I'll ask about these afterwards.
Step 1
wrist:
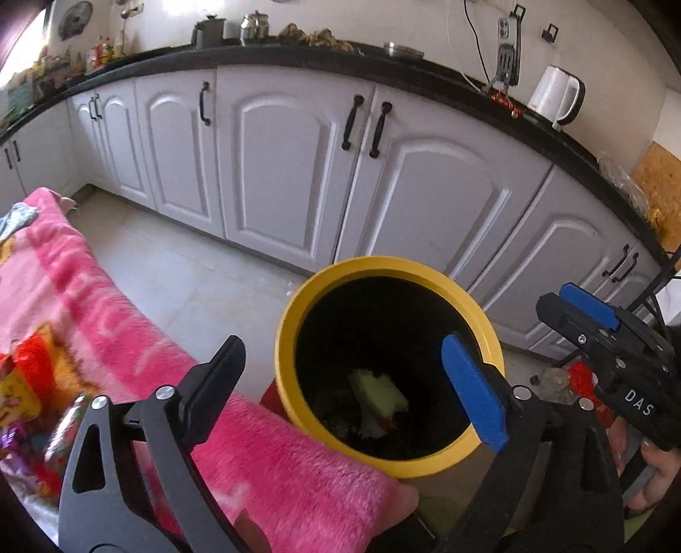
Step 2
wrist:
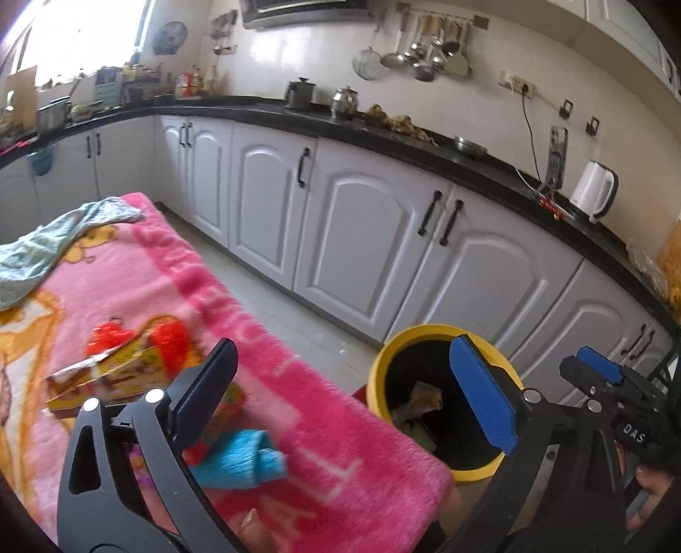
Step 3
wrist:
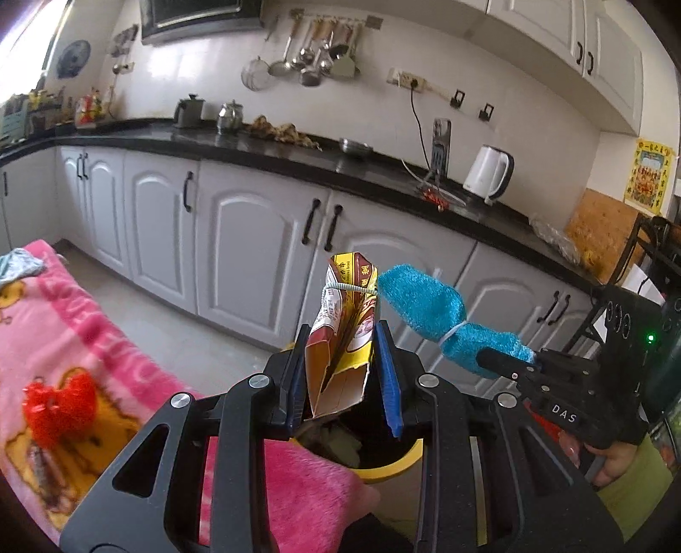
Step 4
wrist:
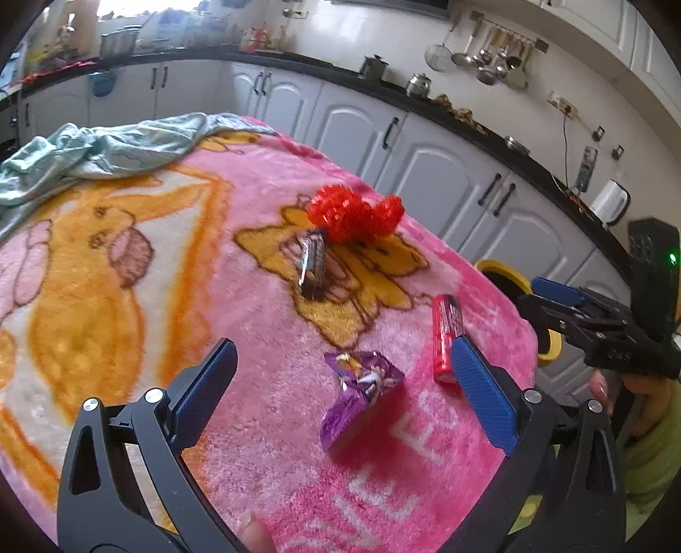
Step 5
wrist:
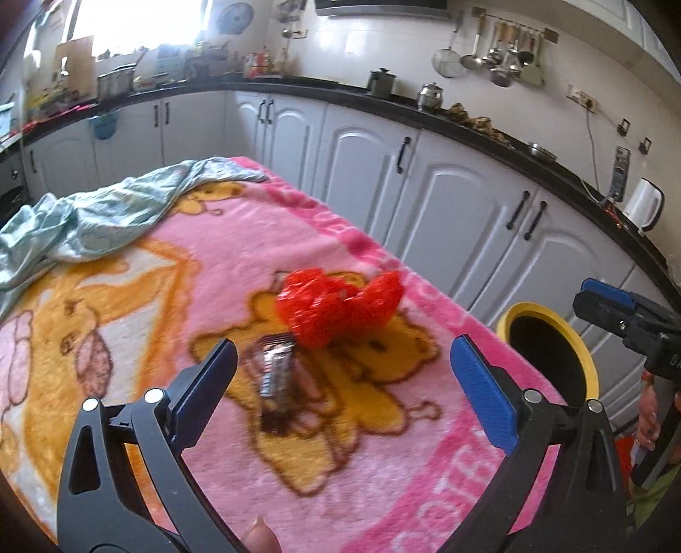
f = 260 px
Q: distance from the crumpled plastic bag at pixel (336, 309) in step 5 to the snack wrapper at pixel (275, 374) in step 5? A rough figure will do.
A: approx 0.07 metres
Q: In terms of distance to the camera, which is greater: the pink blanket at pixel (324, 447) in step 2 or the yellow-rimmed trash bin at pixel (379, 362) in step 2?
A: The yellow-rimmed trash bin is more distant.
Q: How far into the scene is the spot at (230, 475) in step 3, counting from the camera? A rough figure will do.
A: It's 0.04 metres away.
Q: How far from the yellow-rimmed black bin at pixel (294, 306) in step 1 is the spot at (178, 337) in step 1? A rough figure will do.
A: The distance is about 0.68 metres.
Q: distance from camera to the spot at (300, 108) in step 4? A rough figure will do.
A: Depth: 0.99 metres.
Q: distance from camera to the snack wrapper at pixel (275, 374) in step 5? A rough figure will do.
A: Roughly 0.19 metres.
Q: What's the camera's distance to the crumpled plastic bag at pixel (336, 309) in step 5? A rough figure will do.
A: The depth is 0.21 metres.
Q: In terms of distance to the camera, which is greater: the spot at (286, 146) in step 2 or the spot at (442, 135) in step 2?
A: Probably the spot at (442, 135) in step 2.
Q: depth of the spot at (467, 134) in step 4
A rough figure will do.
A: I'd estimate 0.67 metres.
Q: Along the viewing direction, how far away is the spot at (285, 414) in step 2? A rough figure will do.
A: 0.21 metres or so.
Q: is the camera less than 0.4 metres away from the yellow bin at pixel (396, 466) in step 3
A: yep
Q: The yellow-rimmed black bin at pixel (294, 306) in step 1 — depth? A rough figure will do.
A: 0.28 metres.
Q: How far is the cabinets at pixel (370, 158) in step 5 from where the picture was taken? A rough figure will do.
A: It's 0.85 metres away.
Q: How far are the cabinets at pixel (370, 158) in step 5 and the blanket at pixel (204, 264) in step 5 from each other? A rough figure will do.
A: Around 0.74 metres.
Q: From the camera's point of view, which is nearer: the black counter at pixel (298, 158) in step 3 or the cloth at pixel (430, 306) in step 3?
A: Going with the cloth.
